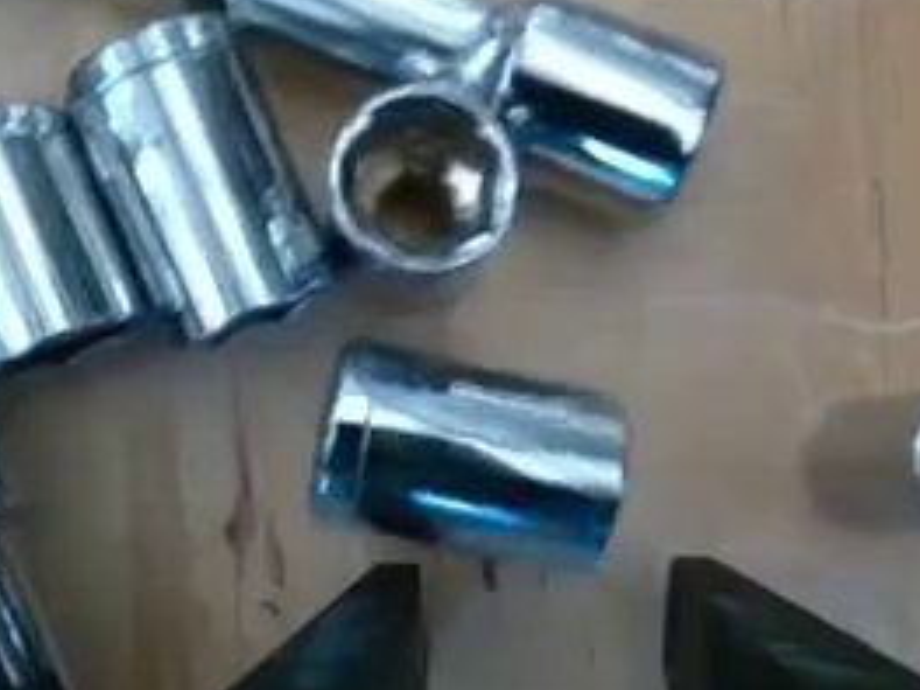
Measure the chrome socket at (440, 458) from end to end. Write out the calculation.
Actual span ≈ 2.5 cm
Edges: (319, 431), (619, 499)
Apparent span = sqrt((619 - 319)^2 + (499 - 431)^2) = 308 px
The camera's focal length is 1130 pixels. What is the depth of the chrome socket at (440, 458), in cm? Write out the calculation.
Distance from the camera = focal length * actual span / apparent span = 1130 * 2.5 / 308 = 9.2 cm
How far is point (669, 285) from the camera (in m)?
0.11
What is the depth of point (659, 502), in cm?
10.6
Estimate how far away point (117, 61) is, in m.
0.09
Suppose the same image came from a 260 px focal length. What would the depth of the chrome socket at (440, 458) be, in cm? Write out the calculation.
Distance from the camera = focal length * actual span / apparent span = 260 * 2.5 / 308 = 2.1 cm
